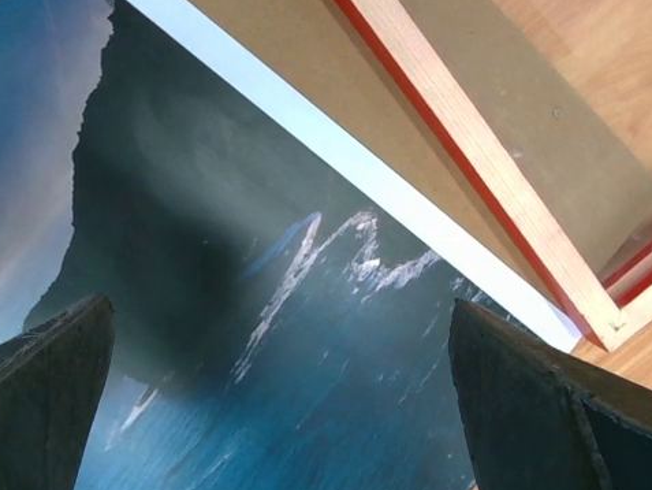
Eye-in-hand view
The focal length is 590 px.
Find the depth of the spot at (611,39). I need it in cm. About 29.6 cm
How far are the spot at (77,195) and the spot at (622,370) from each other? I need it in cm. About 29.6 cm
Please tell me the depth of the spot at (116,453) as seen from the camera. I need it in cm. About 26.4 cm
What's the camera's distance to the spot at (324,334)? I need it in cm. About 28.2 cm
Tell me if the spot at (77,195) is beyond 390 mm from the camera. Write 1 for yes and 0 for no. 0
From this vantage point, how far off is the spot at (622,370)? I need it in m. About 0.335 m
